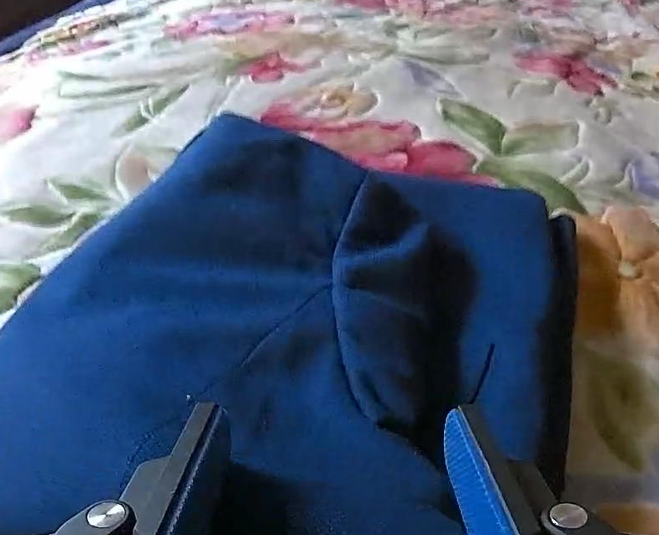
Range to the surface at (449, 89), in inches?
about 17.7 in

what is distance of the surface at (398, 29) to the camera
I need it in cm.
about 61.0 cm

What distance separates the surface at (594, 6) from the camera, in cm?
about 92.7 cm

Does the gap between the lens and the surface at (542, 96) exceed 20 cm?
yes

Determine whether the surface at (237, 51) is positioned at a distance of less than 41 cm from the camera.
no

